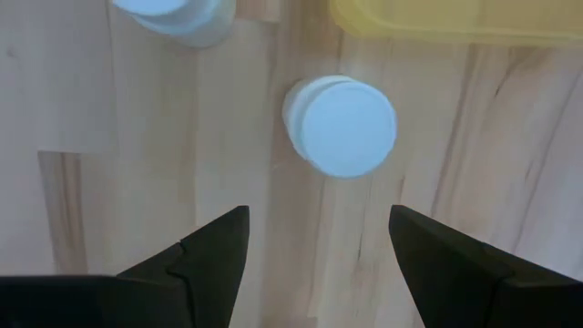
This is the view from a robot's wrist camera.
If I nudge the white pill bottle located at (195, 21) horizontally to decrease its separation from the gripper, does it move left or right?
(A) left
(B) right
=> B
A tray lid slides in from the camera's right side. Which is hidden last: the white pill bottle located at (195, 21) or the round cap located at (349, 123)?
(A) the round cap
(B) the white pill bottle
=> B
